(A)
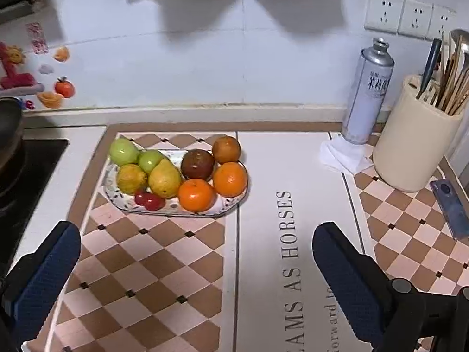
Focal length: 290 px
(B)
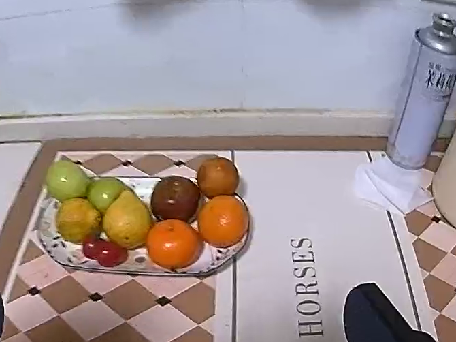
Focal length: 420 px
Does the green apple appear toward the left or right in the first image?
left
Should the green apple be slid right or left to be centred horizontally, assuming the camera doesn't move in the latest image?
right
